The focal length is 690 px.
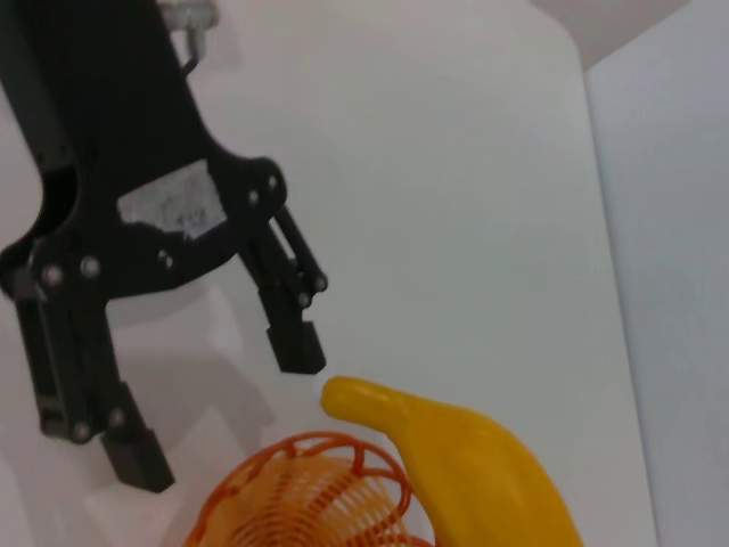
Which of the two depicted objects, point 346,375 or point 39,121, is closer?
point 39,121

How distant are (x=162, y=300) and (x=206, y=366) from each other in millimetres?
33

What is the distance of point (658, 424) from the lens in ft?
1.462

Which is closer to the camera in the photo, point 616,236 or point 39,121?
point 39,121

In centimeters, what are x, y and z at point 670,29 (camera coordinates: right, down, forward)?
(22.0, -18.1, 51.3)

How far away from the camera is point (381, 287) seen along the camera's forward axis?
1.169 ft

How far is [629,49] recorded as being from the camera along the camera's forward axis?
0.541 meters

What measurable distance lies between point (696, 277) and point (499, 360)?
0.158 m

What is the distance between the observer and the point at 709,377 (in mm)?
429

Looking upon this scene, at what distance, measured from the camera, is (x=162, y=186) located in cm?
17.2

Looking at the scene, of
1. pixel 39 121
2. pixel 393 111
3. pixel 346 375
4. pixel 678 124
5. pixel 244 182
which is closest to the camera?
pixel 39 121

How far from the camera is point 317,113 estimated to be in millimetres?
374

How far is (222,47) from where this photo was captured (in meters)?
0.352

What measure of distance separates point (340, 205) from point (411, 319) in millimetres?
71

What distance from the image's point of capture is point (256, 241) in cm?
20.9

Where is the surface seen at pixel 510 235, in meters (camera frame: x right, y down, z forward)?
(0.088, -0.025, 0.436)

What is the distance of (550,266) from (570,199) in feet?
0.221

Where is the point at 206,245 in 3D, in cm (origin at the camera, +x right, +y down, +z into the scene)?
(-4.4, -0.8, 18.3)

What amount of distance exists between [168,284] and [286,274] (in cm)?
5.0

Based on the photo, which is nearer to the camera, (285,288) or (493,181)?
(285,288)

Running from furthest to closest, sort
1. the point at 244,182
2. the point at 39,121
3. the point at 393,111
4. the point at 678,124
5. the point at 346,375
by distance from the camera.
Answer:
the point at 678,124 → the point at 393,111 → the point at 346,375 → the point at 244,182 → the point at 39,121

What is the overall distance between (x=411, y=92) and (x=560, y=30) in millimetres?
213

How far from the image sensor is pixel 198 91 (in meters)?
0.333
